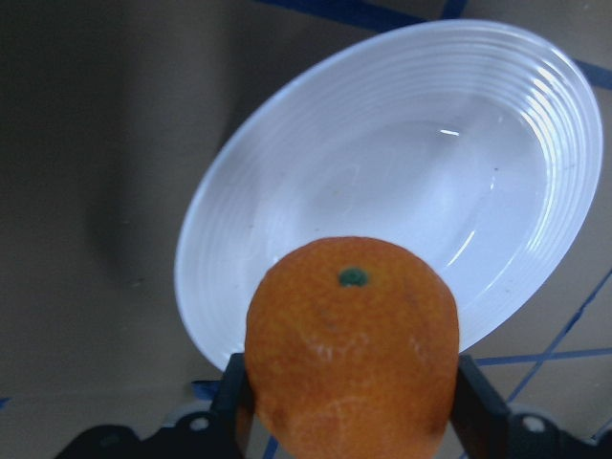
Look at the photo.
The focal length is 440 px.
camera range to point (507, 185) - 24 cm
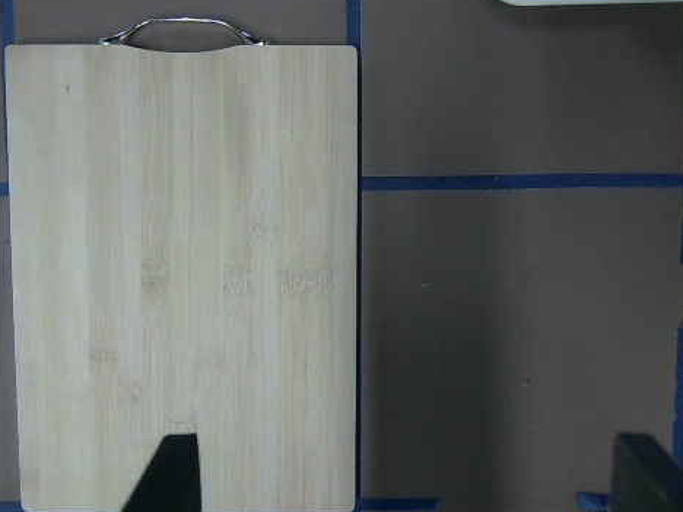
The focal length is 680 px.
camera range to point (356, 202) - 47 cm
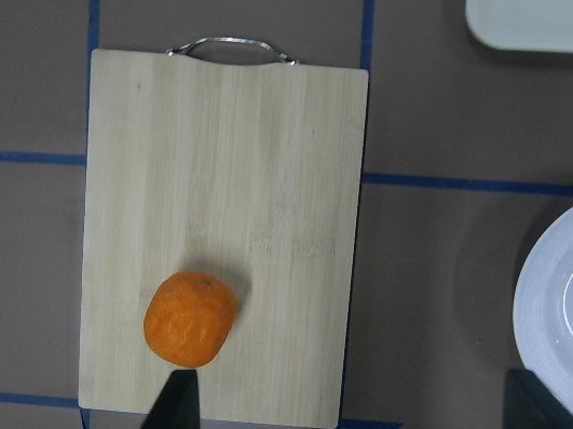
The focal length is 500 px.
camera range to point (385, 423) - 48 cm
